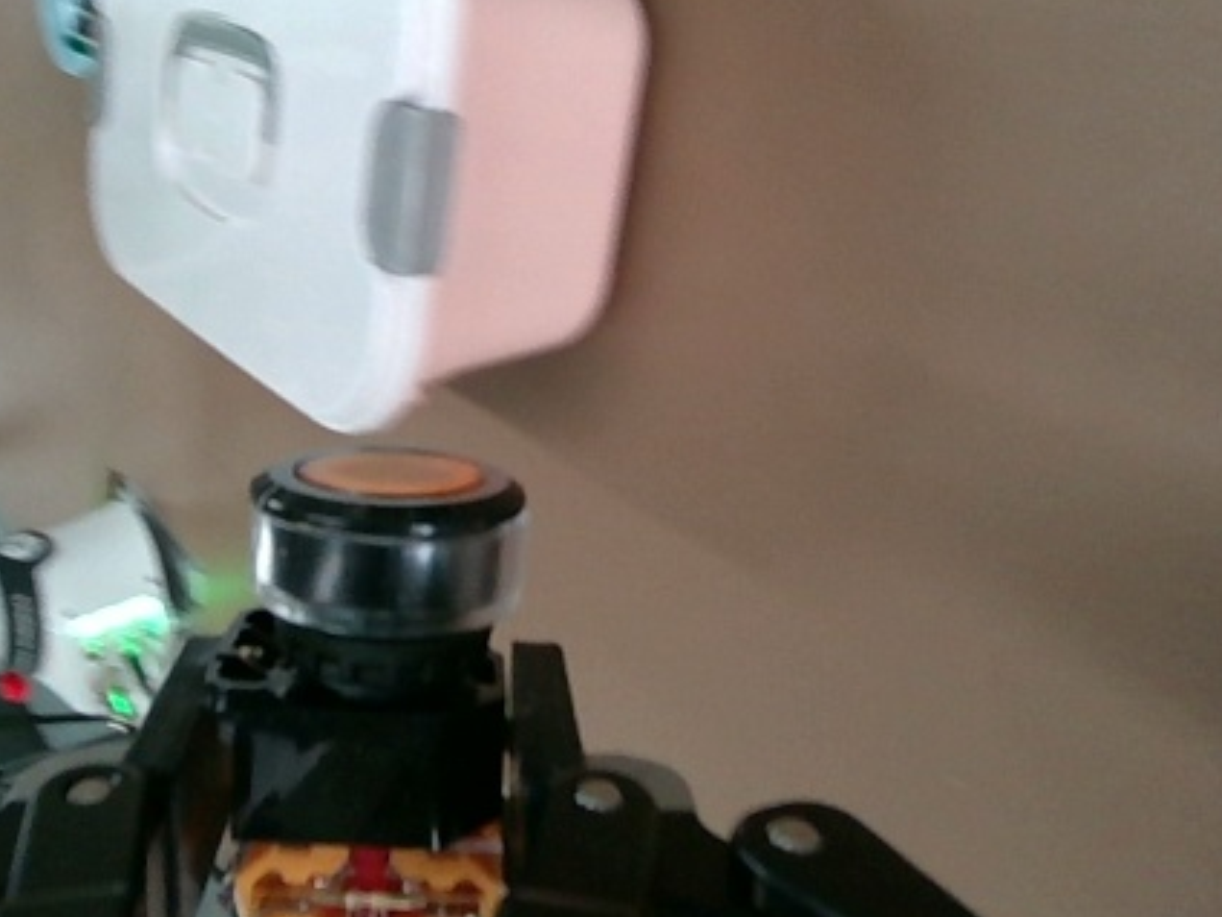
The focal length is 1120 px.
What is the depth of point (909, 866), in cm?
10.5
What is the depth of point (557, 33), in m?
0.461
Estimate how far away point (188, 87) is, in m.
0.563
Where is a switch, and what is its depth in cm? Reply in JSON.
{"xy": [381, 572], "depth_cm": 12.6}
